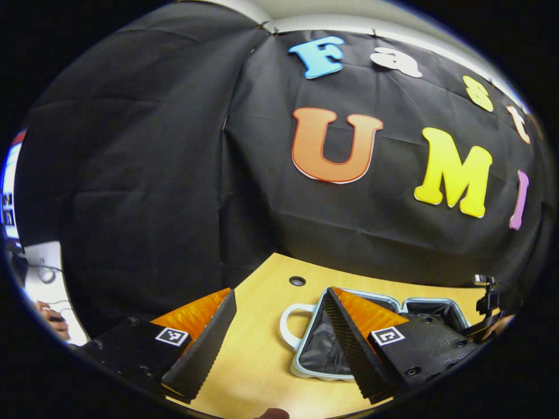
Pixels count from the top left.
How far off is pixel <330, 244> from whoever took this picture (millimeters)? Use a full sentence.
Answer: In this image, the depth of pixel <330, 244> is roughly 590 millimeters.
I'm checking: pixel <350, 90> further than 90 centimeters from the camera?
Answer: No
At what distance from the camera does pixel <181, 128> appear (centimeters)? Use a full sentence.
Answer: Pixel <181, 128> lies at roughly 48 centimeters from the camera.
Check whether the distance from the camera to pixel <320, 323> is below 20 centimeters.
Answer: No
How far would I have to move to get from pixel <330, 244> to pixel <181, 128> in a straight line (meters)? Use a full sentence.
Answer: Pixel <181, 128> lies at a distance from pixel <330, 244> of about 0.66 meters.
